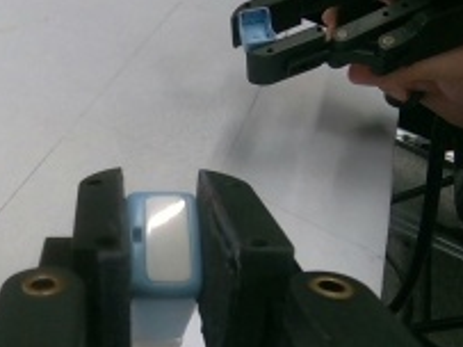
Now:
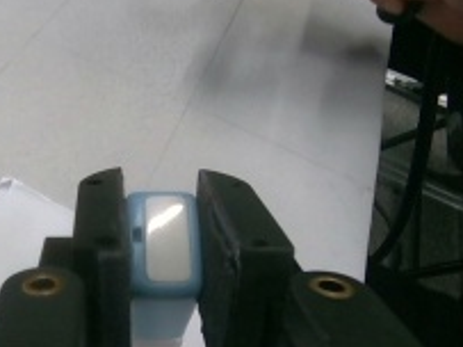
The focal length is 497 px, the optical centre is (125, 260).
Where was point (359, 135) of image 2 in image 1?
[370, 206]
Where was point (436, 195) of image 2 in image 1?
[446, 247]
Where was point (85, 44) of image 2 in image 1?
[127, 122]
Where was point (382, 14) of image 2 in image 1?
[390, 100]
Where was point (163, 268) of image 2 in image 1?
moved
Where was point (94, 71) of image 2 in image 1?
[135, 147]
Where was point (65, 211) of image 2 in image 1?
hidden
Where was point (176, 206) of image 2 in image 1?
moved
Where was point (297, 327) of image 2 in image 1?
on the gripper
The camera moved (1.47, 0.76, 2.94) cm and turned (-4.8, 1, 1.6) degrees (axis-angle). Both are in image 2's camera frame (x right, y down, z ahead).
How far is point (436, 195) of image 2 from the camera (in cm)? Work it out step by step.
Same point in image 1: (446, 247)
Lens distortion: small
Without the rotation = (446, 247) rotated by (4.8, -1, -1.6) degrees = (435, 197)
Disparity in y = 197 − 195 = 2 px, too small to triangulate
Depth by eye ≈ 138.1 cm
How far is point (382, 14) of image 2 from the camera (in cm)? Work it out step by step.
Same point in image 1: (390, 100)
Lens distortion: small
Without the rotation = (390, 100) rotated by (4.8, -1, -1.6) degrees = (382, 47)
Disparity in y = 47 − 14 = 33 px
Pixels from centre = 47 − 260 = -213 px
Depth = (focal length × move down − pixels from centre × move ahead) / disparity = (497 × 0.76 − (-213) × 2.94) / 33 = (377.72 − (-626.22)) / 33 = 1003.94 / 33 = 30.4 cm
